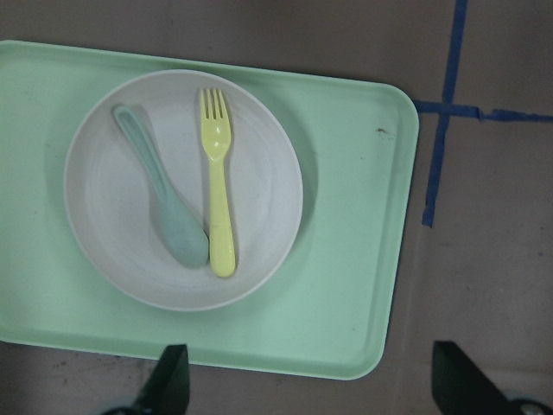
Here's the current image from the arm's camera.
Q1. What forward advance puts the fingertips level with the spoon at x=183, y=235?
[1] 48 centimetres
[2] 31 centimetres
[3] 74 centimetres
[4] 20 centimetres
A1. 4

Q2. Shift needed to aim at the spoon, excluding any forward motion?
[1] left: 10 centimetres; up: 1 centimetre
[2] right: 10 centimetres; up: 1 centimetre
A2. 1

Q3. I want to touch the fork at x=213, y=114. How should I move, in my own frame?
[1] right: 7 centimetres; up: 12 centimetres; forward: 19 centimetres
[2] left: 7 centimetres; down: 12 centimetres; forward: 19 centimetres
[3] left: 7 centimetres; up: 12 centimetres; forward: 19 centimetres
[4] right: 7 centimetres; down: 12 centimetres; forward: 19 centimetres
A3. 3

